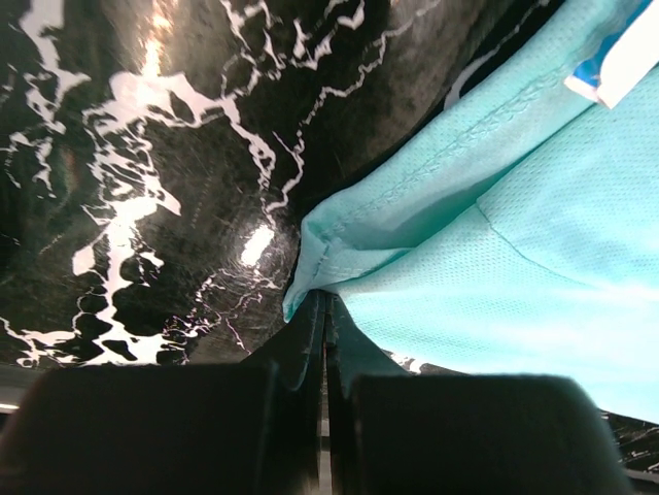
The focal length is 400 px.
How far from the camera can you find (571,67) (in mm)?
95

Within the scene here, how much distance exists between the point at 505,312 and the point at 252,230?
100 millimetres

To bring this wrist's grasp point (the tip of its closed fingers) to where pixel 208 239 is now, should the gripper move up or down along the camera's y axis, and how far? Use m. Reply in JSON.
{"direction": "up", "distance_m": 0.023}

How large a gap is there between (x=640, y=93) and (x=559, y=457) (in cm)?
10.8

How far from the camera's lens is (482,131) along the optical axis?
0.105m

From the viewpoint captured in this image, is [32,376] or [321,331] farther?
[32,376]

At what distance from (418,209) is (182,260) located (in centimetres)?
8.0

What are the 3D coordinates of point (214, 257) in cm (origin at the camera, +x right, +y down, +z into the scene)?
(-3.9, 0.2, 13.6)

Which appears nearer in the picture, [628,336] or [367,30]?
[367,30]

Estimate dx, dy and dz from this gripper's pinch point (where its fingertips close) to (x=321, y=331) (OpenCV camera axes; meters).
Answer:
(0.000, 0.001, -0.045)

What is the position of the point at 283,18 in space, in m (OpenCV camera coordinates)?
(-0.010, -0.050, 0.086)

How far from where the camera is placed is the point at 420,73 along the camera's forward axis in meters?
0.096

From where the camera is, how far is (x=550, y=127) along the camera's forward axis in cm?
10.6

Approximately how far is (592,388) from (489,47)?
0.188m

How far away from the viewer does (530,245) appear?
0.422 ft

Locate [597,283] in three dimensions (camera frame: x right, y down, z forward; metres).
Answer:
(0.097, 0.012, 0.145)

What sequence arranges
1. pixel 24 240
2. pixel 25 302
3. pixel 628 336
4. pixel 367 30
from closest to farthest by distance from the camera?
pixel 367 30 < pixel 24 240 < pixel 25 302 < pixel 628 336

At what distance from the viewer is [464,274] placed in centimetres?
13.5

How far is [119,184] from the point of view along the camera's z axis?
11.3 cm

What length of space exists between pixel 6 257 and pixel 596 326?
22.2 centimetres

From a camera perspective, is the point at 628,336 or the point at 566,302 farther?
the point at 628,336

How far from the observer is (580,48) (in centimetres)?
9.2

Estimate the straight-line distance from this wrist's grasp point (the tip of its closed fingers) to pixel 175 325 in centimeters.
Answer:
6.3

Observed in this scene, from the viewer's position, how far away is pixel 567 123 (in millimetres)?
106

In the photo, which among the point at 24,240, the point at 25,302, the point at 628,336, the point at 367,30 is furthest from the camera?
the point at 628,336

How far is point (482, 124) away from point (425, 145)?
0.015m

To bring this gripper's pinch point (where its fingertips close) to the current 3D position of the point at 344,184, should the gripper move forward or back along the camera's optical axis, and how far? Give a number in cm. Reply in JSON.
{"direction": "back", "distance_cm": 3.2}
